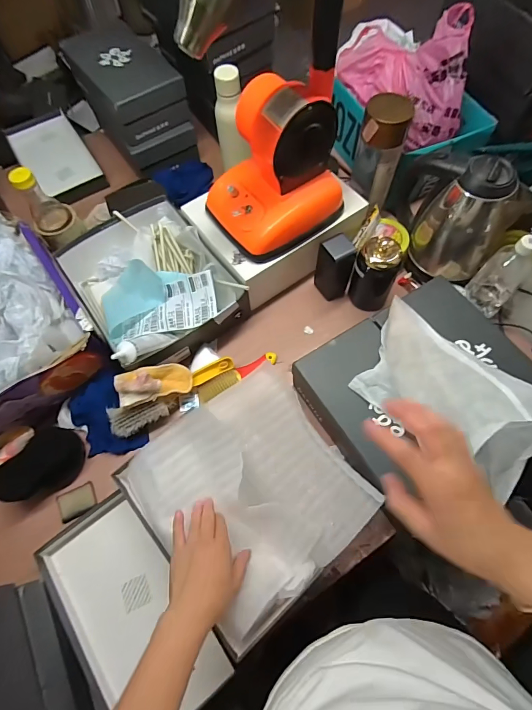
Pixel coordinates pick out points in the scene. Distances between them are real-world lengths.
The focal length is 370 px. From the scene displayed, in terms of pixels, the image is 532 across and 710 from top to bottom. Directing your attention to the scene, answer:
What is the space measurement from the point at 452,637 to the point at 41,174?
4.026ft

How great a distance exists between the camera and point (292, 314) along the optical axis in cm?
75.7

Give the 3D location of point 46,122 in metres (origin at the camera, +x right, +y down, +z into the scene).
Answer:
(-0.580, -0.614, 0.972)

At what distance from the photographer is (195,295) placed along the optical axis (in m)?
0.701

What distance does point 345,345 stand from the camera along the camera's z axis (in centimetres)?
60.0

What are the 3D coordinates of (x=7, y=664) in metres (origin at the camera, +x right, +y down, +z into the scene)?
(-0.295, 0.353, 0.418)

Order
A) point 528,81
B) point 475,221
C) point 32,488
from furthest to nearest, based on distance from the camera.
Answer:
point 528,81, point 475,221, point 32,488

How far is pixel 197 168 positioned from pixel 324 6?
51.7 cm

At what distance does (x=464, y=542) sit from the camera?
11.68 inches

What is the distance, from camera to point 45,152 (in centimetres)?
97.1

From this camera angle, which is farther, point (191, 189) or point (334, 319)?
point (191, 189)

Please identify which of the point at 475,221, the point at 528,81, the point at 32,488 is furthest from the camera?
the point at 528,81

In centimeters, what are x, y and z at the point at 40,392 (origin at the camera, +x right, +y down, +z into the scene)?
(-36.9, 6.1, 59.9)

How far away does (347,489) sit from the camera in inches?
20.25

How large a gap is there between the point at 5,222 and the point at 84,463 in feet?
1.487

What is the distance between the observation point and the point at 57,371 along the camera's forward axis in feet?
1.928

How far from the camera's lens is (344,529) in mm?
488

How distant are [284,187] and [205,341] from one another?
30.2 centimetres

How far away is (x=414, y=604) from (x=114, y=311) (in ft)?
2.379

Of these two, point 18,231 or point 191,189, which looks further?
point 191,189

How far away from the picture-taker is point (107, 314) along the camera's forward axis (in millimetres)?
739

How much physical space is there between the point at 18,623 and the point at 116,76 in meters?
0.998
